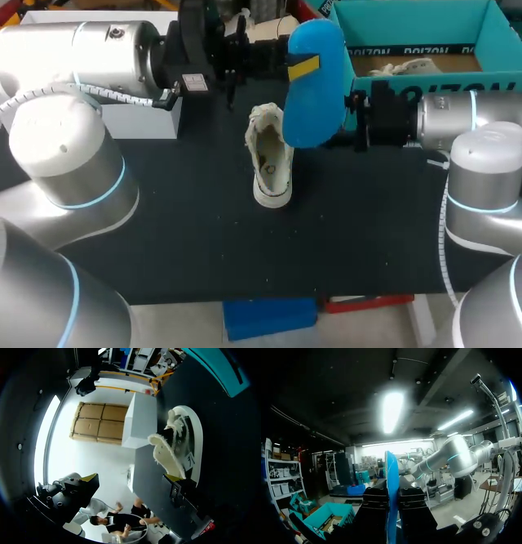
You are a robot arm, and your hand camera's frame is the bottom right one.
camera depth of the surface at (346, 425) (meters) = 3.9
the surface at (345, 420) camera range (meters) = 3.4
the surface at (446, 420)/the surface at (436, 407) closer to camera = surface at (436, 407)
